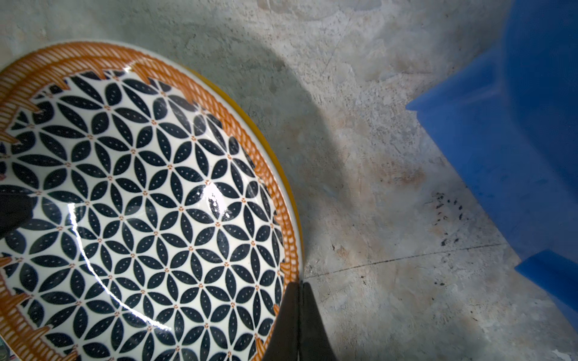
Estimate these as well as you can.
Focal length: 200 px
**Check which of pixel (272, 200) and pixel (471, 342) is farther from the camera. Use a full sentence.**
Between pixel (272, 200) and pixel (471, 342), the one lying at greater depth is pixel (471, 342).

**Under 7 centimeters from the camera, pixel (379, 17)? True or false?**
false

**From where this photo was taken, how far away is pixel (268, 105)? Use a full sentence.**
The distance from the camera to pixel (268, 105) comes out to 13.1 centimeters.

